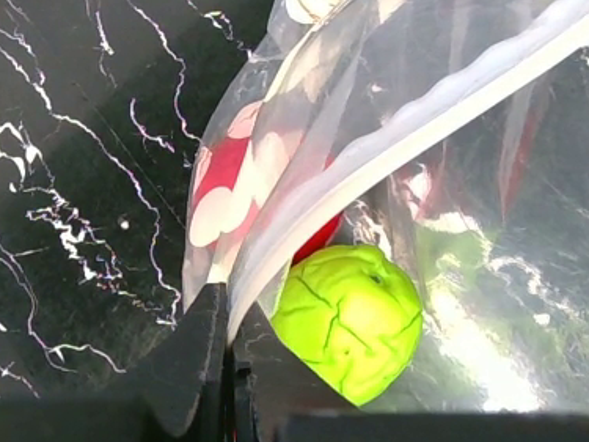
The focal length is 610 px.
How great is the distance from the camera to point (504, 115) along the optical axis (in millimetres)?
347

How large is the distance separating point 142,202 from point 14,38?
0.130m

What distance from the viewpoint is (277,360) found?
0.324ft

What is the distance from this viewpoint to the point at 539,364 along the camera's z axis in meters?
0.346

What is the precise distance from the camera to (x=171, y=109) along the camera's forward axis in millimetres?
357

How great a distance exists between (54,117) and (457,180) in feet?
0.786

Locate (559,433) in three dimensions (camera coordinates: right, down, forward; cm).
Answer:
(1.5, 1.2, 3.6)

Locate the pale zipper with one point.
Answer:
(489,55)

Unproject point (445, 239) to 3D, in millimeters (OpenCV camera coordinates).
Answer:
(83, 11, 348)

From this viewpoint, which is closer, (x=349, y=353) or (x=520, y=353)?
(x=349, y=353)

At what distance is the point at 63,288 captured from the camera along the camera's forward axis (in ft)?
1.184

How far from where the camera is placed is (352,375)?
24.9 cm

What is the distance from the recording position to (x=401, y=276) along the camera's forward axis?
0.272 meters

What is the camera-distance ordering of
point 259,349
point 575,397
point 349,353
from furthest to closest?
point 575,397
point 349,353
point 259,349

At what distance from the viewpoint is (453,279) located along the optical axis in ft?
1.142

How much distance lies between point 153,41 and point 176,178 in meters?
0.082

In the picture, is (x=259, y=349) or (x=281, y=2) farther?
(x=281, y=2)

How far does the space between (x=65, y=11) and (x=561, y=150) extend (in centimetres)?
29.7

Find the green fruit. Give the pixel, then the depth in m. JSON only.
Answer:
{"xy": [351, 320], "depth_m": 0.250}
